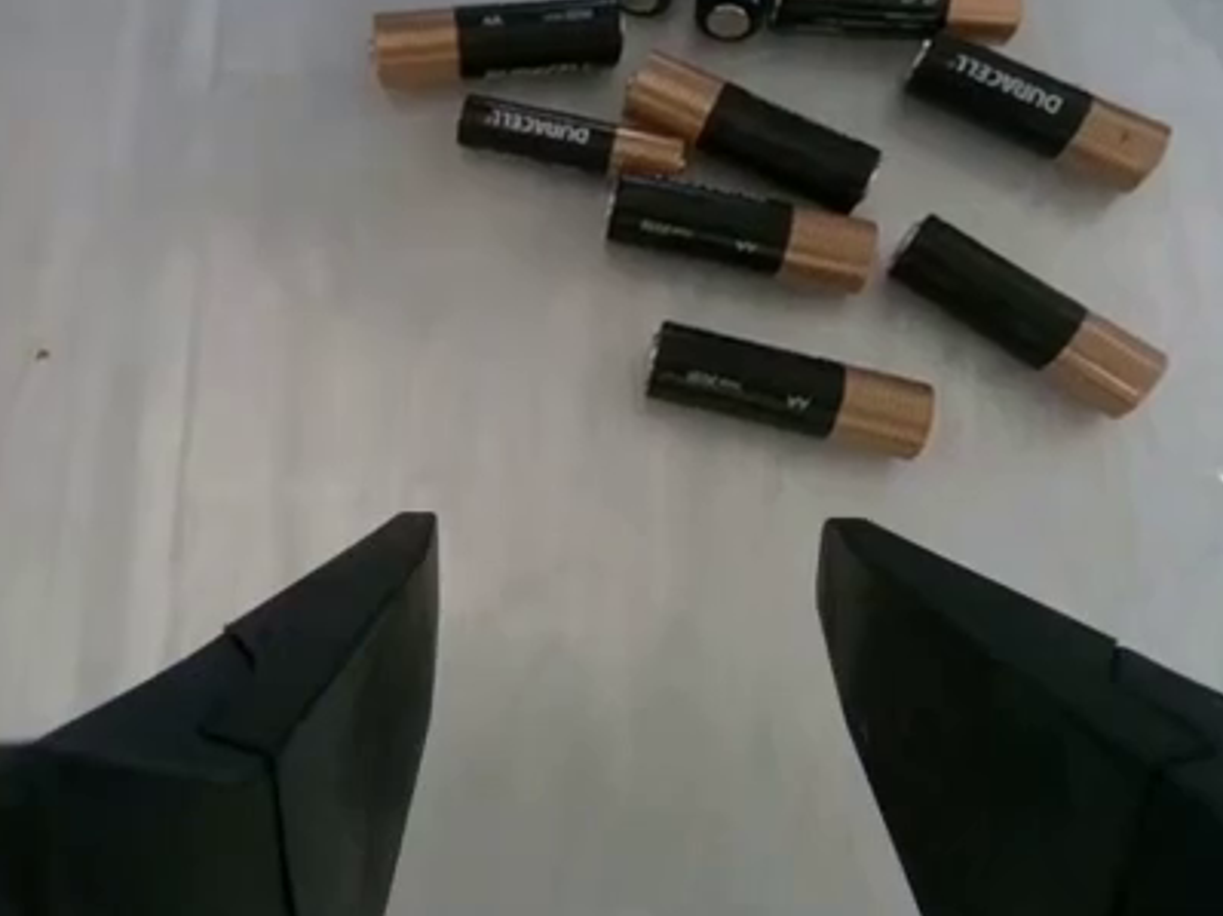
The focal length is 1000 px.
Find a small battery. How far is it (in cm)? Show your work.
Pixel: (1089, 133)
Endpoints: (919, 61), (1155, 163)
Size in pixels = √((1155 - 919)² + (163 - 61)²) = 257 px
True size ≈ 4.8 cm
Distance from the camera = focal length · true size / size in pixels = 1000 · 4.8 / 257 = 18.7 cm
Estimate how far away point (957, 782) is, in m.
0.075
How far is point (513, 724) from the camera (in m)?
0.163
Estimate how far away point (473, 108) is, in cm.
18.9
